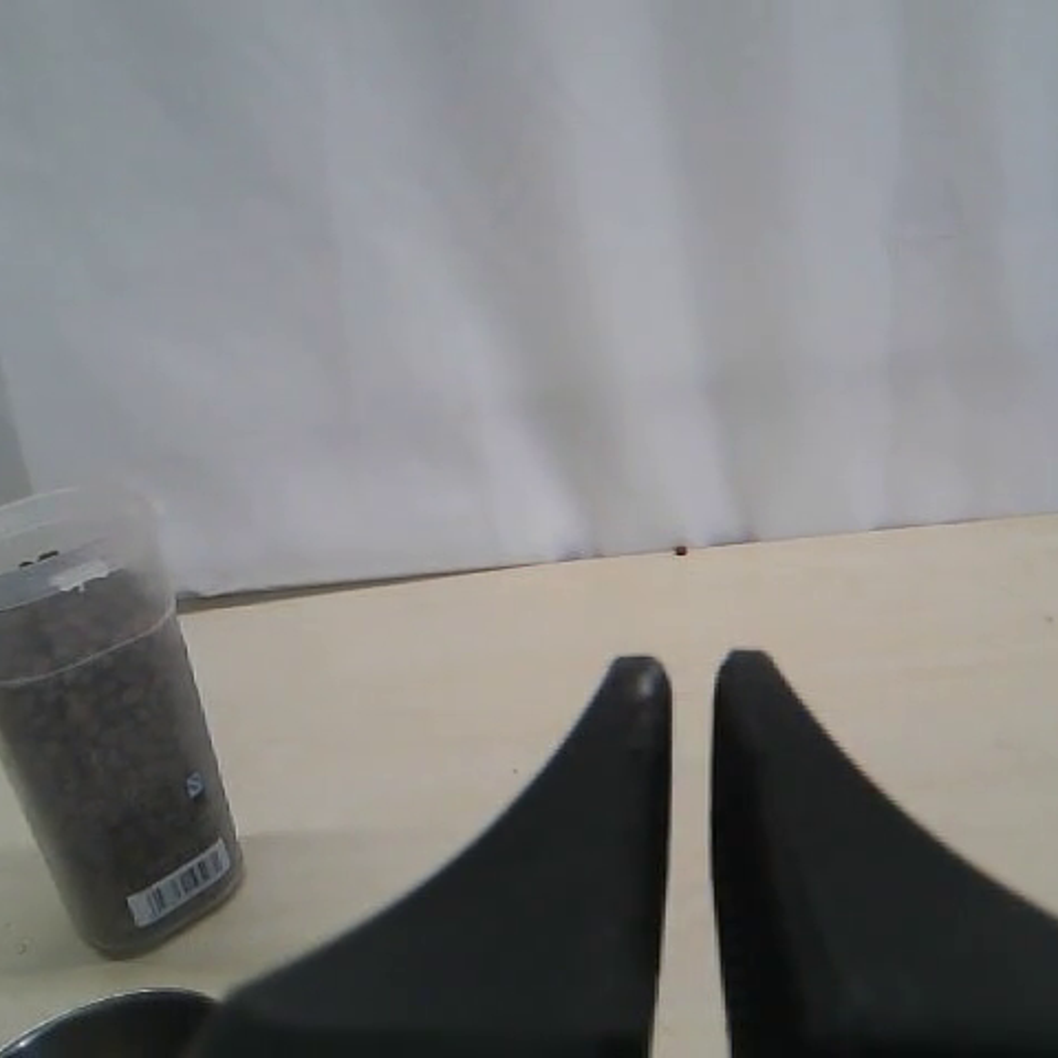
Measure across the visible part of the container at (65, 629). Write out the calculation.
Physical span ~ 18.2 cm
Opposite edges: (30, 499), (147, 949)
Apparent span = sqrt((147 - 30)**2 + (949 - 499)**2) = 465 px
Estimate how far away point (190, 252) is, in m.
0.641
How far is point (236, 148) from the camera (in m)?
0.621
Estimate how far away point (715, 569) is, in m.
0.702
